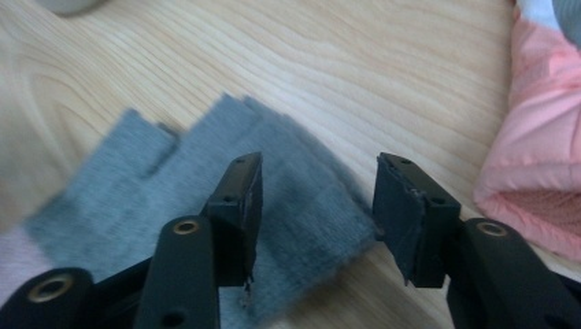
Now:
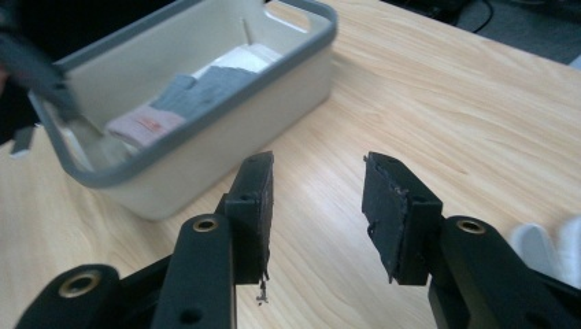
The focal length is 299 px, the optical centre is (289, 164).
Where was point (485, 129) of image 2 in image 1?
out of view
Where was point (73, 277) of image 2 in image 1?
on the gripper
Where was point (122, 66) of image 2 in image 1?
out of view
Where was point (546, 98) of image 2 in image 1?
out of view
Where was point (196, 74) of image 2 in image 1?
out of view
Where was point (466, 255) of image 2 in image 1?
on the gripper
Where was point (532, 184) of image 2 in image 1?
out of view
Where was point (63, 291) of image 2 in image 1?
on the gripper
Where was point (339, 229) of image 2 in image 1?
out of view
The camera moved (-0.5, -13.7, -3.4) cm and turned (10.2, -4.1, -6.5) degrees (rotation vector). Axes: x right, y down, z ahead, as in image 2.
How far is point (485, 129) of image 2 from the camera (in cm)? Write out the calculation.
In image 1: out of view, so can't triangulate
Estimated depth ≈ 28.4 cm
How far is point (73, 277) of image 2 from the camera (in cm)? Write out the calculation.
In image 1: it moves with the camera, so can't triangulate
Estimated depth ≈ 5.5 cm
